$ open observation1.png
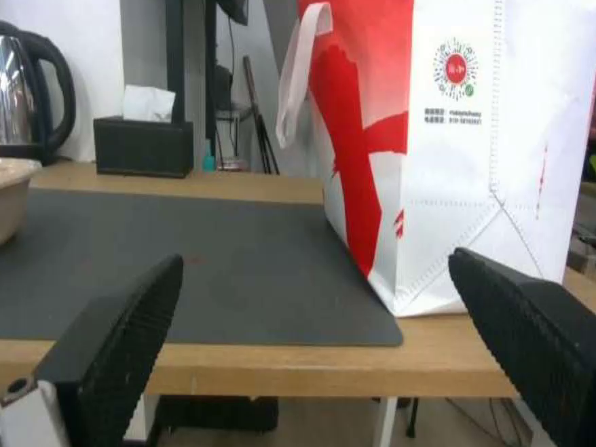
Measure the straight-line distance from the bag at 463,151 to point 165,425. 1.235 m.
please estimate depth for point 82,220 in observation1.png 0.498 m.
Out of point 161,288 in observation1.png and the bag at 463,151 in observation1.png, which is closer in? Point 161,288 in observation1.png.
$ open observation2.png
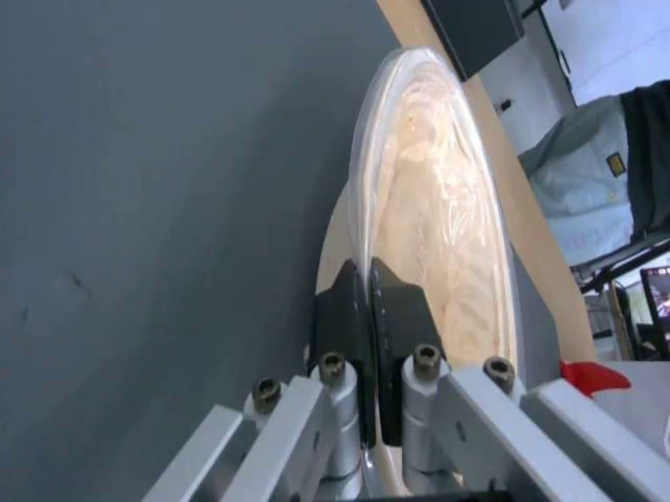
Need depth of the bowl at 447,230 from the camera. 0.218 m.
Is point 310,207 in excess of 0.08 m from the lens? Yes.
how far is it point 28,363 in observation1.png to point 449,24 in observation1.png 0.412 m.
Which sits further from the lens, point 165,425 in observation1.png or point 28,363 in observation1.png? Point 165,425 in observation1.png.
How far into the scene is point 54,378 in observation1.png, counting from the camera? 0.062 m.
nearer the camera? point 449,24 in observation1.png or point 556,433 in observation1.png Point 556,433 in observation1.png.
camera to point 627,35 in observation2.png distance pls 1.915 m.
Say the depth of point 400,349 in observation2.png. 0.104 m.
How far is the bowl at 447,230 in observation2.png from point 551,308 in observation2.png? 0.455 m.
